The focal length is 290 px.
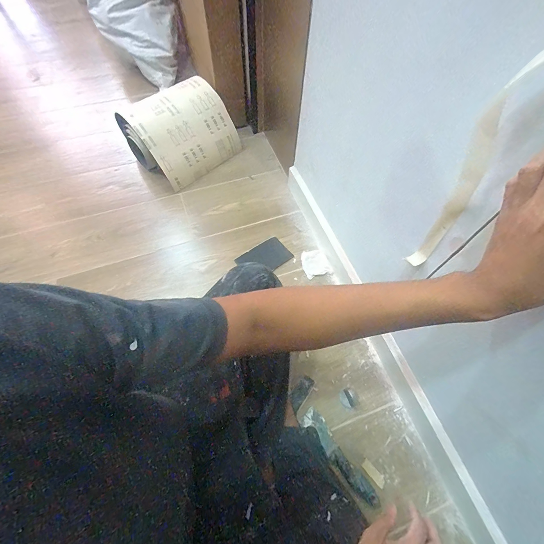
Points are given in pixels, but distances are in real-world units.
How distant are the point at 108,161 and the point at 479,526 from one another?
5.763 ft

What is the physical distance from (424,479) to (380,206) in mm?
794

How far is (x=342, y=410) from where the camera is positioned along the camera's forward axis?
730 mm

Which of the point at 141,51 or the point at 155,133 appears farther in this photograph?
the point at 141,51

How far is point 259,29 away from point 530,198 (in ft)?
3.976

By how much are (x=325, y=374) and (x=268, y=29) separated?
49.33 inches

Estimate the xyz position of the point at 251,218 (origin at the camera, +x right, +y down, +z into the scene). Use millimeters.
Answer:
(-77, -200, 1061)

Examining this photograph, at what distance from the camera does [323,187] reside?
3.449 feet

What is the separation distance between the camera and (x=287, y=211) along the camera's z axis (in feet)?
3.493

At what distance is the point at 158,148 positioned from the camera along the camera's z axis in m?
1.119

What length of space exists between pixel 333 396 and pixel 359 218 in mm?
641

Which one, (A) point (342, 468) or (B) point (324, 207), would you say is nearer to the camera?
(A) point (342, 468)

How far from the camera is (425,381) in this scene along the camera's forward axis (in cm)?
64.6

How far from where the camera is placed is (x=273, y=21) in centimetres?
107.5

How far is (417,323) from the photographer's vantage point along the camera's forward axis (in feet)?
1.038

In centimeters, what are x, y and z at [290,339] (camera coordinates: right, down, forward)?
(2.2, 8.1, 34.2)

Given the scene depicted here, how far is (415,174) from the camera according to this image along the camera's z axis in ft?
2.948

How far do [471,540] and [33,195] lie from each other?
1.769 metres

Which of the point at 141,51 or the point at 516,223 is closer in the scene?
the point at 516,223

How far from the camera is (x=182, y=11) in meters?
2.097

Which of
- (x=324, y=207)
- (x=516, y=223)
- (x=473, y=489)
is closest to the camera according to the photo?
(x=516, y=223)

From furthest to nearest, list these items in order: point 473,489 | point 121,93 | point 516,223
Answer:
point 121,93 → point 473,489 → point 516,223

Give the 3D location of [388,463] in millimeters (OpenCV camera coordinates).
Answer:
(279, 456, 682)
